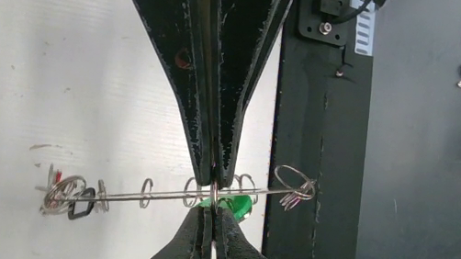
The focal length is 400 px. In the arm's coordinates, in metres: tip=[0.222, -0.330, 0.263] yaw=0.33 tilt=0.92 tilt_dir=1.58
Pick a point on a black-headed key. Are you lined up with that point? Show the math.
Black-headed key: pixel (81, 206)
Where the gripper would land if it went straight down: (117, 183)
Offset right in the image ≈ -0.032 m
Offset up in the image ≈ -0.020 m
Image right, in the arm's axes = (cos(yaw), sin(yaw)) = (cos(0.33), sin(0.33)) = (0.946, 0.324)
Image up, in the arm's axes = (-sin(yaw), cos(yaw)) = (-0.324, 0.946)
Move = offset right · image right + offset up · image up = -0.032 · (0.946, 0.324) + (-0.020) · (-0.324, 0.946) = (-0.024, -0.029) m
Target = tip + move = (0.222, -0.330) + (-0.024, -0.029) = (0.198, -0.359) m
Length of the move = √((-0.024)² + (-0.029)²) = 0.038 m
Lined up (within 0.02 m)? 0.038 ≥ 0.02, so no
